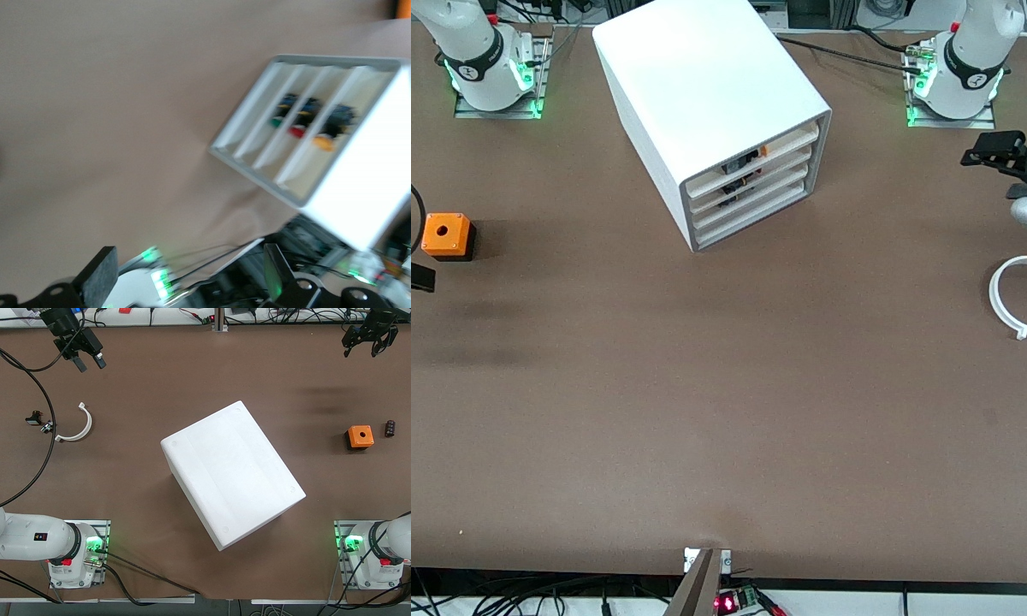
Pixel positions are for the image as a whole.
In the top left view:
How far left or right, up or down, and forward or back must the fingertips move to reach the button at (326,141)? Reply in plain English.
To get to the button at (326,141): 20.9 centimeters to the right, 6.7 centimeters up and 26.0 centimeters forward.
